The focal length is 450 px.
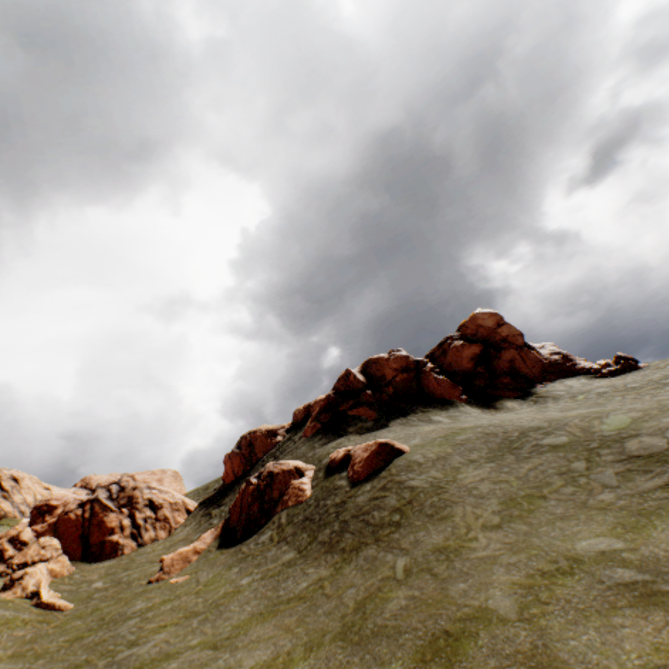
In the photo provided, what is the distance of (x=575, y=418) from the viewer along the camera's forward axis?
67.7 feet

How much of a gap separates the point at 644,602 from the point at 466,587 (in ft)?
12.0

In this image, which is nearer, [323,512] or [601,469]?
[601,469]

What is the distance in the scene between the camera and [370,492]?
63.8 feet

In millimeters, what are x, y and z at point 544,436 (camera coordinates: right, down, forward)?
(8653, 4361, 19752)

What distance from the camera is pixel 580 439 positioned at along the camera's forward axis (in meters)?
18.6

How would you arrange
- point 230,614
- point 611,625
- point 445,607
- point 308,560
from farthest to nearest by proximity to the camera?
point 308,560, point 230,614, point 445,607, point 611,625

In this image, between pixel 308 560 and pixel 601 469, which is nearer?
pixel 601 469

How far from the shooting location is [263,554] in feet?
65.0

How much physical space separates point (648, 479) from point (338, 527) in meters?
10.6

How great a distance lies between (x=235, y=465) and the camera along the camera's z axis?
38.8m

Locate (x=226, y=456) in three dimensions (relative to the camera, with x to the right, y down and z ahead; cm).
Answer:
(-1038, 1177, 4212)

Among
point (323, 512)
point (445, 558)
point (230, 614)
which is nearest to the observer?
point (445, 558)

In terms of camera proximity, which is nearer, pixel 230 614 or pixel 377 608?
pixel 377 608

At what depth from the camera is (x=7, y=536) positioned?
2734 cm

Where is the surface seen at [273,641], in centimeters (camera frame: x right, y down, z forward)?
(-175, 861, 1241)

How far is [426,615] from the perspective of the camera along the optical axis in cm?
1104

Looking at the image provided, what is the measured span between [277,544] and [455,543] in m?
9.23

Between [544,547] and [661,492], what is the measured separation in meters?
4.10

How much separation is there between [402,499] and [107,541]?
2463 cm

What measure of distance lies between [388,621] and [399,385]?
69.8ft

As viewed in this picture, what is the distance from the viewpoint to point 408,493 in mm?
18025

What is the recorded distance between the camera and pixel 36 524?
108 feet
